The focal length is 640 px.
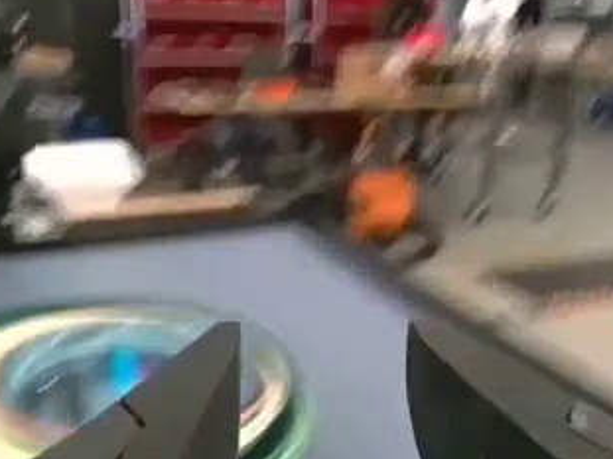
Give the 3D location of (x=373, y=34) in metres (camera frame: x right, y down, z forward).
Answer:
(0.470, -1.399, 4.642)

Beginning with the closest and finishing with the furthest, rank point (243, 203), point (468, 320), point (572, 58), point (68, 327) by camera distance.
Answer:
point (68, 327)
point (468, 320)
point (243, 203)
point (572, 58)

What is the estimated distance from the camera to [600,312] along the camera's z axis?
2.736 metres

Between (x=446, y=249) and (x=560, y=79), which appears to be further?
(x=560, y=79)

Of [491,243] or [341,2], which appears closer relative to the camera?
[491,243]

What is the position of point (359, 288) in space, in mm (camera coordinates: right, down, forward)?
(50, 57, 619)

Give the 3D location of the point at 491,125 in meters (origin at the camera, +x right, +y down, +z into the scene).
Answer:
(1.101, -0.626, 3.926)

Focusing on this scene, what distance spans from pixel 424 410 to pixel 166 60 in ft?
13.711

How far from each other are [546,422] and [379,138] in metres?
3.594

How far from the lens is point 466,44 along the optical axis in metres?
3.779

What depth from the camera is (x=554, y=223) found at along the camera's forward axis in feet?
12.802

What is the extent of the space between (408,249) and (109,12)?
215.9cm

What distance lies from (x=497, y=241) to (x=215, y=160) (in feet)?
5.190

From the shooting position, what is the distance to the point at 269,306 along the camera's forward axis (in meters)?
0.564

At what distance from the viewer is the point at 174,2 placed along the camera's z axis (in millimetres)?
3940

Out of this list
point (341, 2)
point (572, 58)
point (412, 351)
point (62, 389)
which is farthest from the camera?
point (341, 2)

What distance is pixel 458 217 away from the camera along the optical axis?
3.920m

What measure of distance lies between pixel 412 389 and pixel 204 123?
136.49 inches

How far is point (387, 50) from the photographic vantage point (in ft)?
11.839

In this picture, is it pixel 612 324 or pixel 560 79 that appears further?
pixel 560 79

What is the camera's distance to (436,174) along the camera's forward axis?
435.9 centimetres

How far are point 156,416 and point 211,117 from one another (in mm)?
3530

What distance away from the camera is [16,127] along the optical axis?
545 mm
